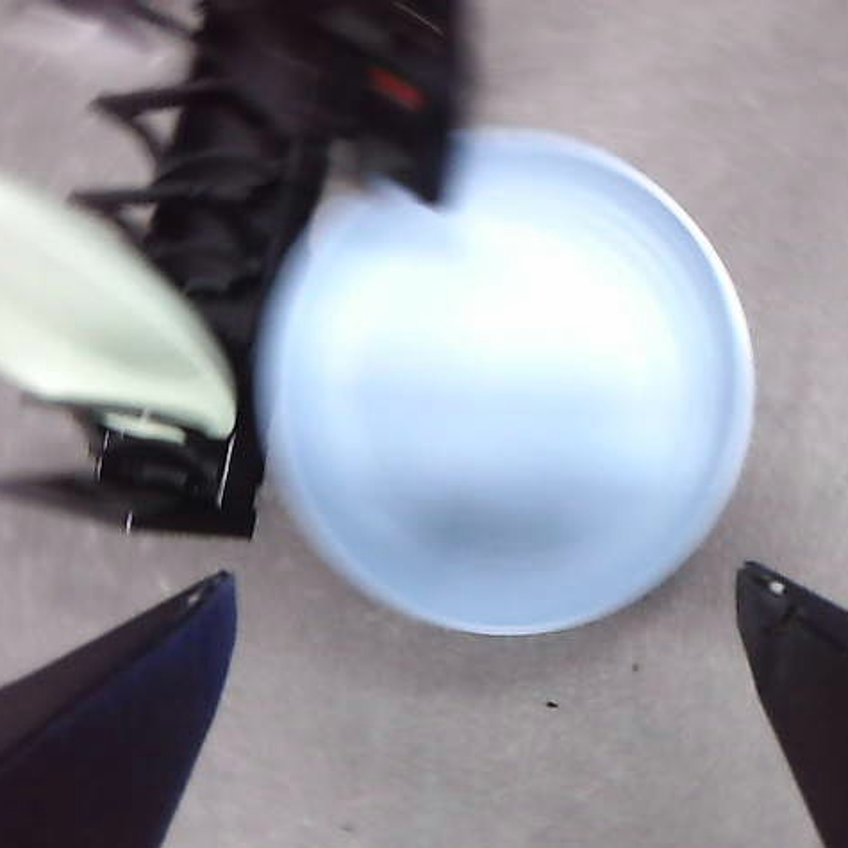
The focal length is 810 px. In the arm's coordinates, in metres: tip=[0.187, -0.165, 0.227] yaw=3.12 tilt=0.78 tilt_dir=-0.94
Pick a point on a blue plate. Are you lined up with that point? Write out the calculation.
Blue plate: at (500, 384)
Where the gripper would land if lowered straight down: (780, 608)
Gap right in the picture ~ -0.114 m
Gap up in the picture ~ 0.105 m
Picture right, in the arm's axes = (cos(yaw), sin(yaw)) = (cos(3.12), sin(3.12)) = (-1.000, 0.022)
Picture up, in the arm's axes = (-sin(yaw), cos(yaw)) = (-0.022, -1.000)
Move = gap right * picture right + gap up * picture up = -0.114 * (-1.000, 0.022) + 0.105 * (-0.022, -1.000) = (0.112, -0.108) m
Target = tip + move = (0.187, -0.165) + (0.112, -0.108) = (0.299, -0.273) m
Length of the move = sqrt(0.112**2 + (-0.108)**2) = 0.156 m
Lined up (within 0.02 m)? 0.156 >= 0.02, so no
